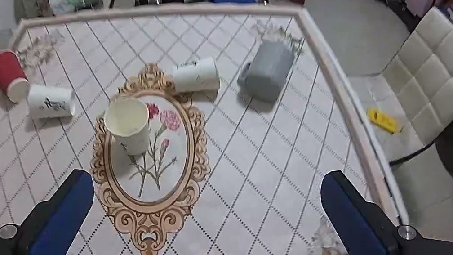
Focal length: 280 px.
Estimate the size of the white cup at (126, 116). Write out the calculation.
True size ≈ 9.4 cm
Edges: (126, 96), (126, 151)
Apparent size = 151 - 96 = 55 px
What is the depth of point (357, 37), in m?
1.98
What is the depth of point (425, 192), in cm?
110.5
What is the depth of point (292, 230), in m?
0.40
